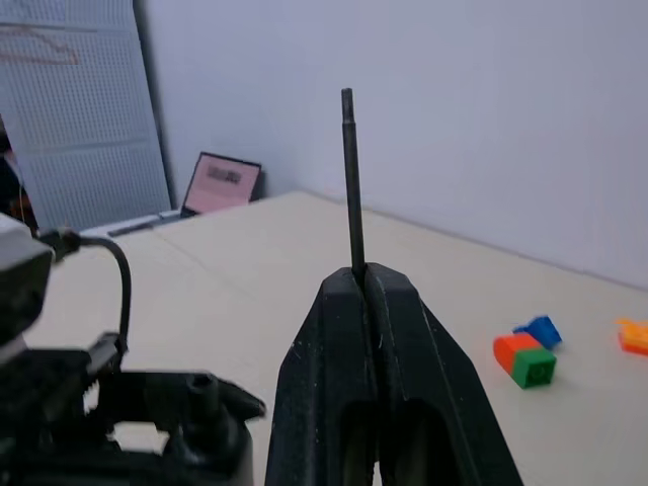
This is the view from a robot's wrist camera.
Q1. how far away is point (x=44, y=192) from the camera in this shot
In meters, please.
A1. Looks like 1.172 m.

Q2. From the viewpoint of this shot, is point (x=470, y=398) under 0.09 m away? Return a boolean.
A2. True

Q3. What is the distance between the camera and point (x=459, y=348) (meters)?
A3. Around 0.067 m.

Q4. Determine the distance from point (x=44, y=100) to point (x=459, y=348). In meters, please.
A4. 1.379 m

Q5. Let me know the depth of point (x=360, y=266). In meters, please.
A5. Estimated at 0.095 m.

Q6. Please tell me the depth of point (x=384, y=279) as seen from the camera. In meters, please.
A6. Roughly 0.083 m.

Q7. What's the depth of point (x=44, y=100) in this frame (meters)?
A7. Looks like 1.109 m.

